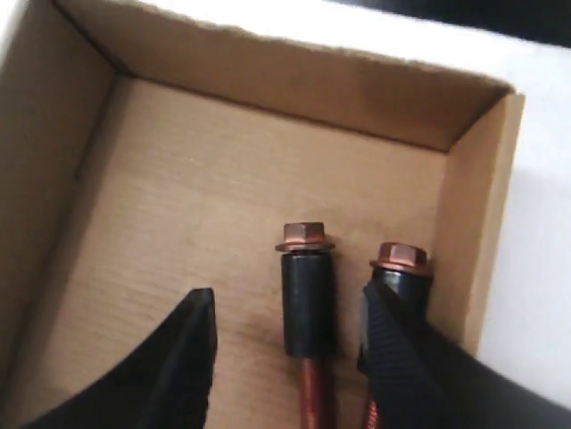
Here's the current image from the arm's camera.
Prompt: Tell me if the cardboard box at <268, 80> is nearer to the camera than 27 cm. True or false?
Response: True

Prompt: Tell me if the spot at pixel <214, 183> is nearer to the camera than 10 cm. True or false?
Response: False

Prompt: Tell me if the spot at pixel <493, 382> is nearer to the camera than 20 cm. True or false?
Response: True

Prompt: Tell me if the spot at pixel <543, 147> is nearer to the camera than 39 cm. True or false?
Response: True

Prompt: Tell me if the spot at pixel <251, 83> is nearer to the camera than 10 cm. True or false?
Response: False

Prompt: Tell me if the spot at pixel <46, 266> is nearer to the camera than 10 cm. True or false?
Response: False

